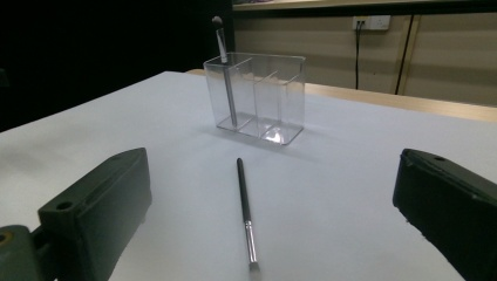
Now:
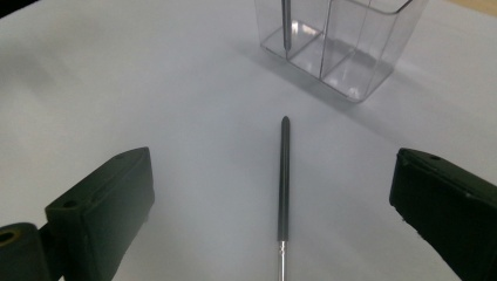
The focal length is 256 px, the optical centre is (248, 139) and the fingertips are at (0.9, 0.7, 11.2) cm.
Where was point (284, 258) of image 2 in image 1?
[252, 230]
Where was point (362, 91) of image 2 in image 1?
[286, 138]
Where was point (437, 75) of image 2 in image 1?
[330, 127]
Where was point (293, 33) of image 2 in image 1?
[237, 118]
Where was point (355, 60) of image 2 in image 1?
[279, 126]
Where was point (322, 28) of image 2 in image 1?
[255, 114]
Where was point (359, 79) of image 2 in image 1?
[283, 133]
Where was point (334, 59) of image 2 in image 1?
[266, 127]
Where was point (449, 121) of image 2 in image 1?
[343, 146]
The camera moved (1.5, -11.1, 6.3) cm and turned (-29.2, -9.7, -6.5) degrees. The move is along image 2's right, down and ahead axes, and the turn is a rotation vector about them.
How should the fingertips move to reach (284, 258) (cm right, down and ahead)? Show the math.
In image 1: (252, 230)
Lens distortion: small
Without the rotation = (252, 230) rotated by (29.2, 9.7, 6.5) degrees = (293, 98)
Disparity in y = 98 - 258 = -160 px
Pixels from centre = 98 - 139 = -41 px
Depth = (focal length * move down - pixels from centre * move ahead) / disparity = (256 * (-11.1) - (-41) * 6.3) / (-160) = (-2841.6 - (-258.3)) / (-160) = -2583.3 / (-160) = 16.1 cm
Right of the camera = (x - centre x) * depth / focal length = (284 - 248) * 16.1 / 256 = 2.3 cm
Down from the camera = (y - centre y) * depth / focal length = (258 - 139) * 16.1 / 256 = 7.5 cm
From the fingertips = (right, down, depth) - fingertips = (2.3, 7.5, 16.1) - (0.9, 0.7, 11.2) = (1.4, 6.8, 4.9) cm
Is that point where the fingertips would close? no
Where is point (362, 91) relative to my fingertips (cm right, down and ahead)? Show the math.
In image 1: (286, 138)
Lens distortion: small
Without the rotation = (286, 138) rotated by (29.2, 9.7, 6.5) degrees = (350, 0)
Disparity in y = 0 - 91 = -91 px
Pixels from centre = 0 - 139 = -139 px
Depth = (focal length * move down - pixels from centre * move ahead) / disparity = (256 * (-11.1) - (-139) * 6.3) / (-91) = (-2841.6 - (-875.7)) / (-91) = -1965.9 / (-91) = 21.6 cm
Right of the camera = (x - centre x) * depth / focal length = (362 - 248) * 21.6 / 256 = 9.6 cm
Down from the camera = (y - centre y) * depth / focal length = (91 - 139) * 21.6 / 256 = -4.1 cm
From the fingertips = (right, down, depth) - fingertips = (9.6, -4.1, 21.6) - (0.9, 0.7, 11.2) = (8.7, -4.8, 10.4) cm
Is that point where the fingertips would close? no
